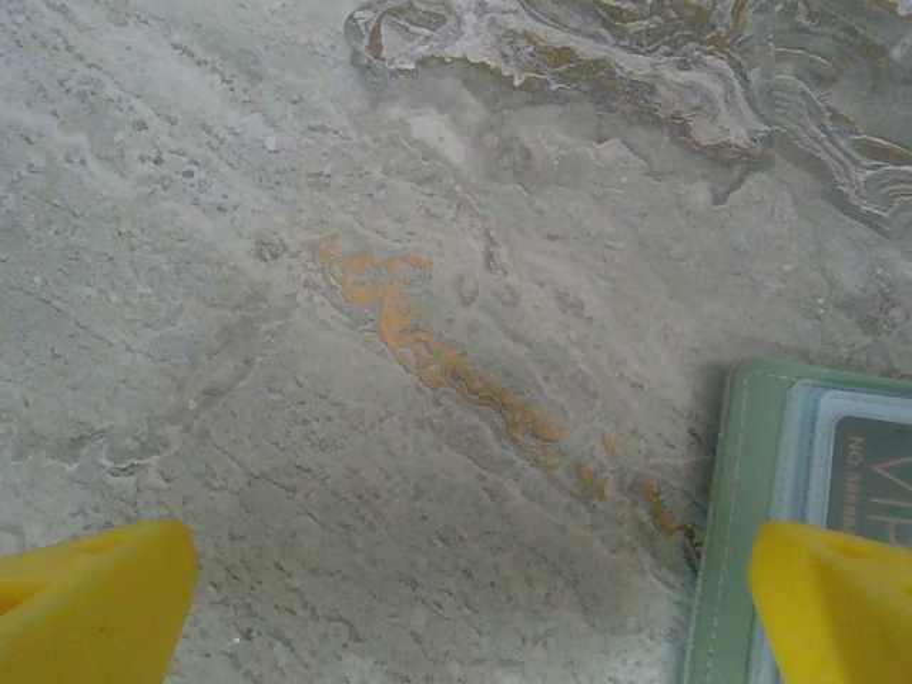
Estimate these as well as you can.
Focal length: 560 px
Measured along the approach axis, the fingertips are short of the black VIP credit card at [869, 506] by 20 mm.
For the fingers to line up with the black VIP credit card at [869, 506], the hand should shift 82 mm right.
